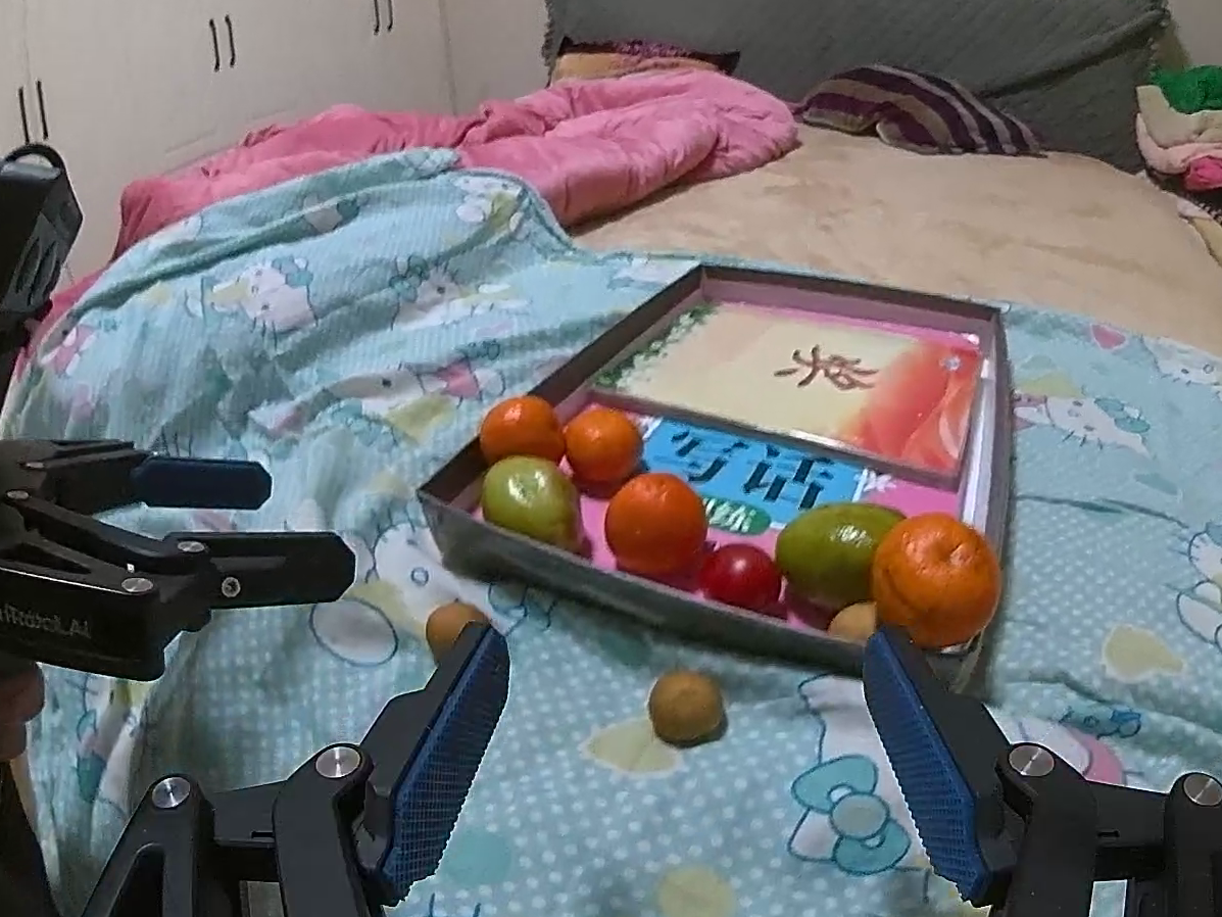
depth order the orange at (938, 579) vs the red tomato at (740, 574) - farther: red tomato
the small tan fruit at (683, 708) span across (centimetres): 2.4
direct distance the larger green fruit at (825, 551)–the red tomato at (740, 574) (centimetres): 3.0
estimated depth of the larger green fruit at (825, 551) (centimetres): 21.1
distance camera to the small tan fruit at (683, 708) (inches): 7.3
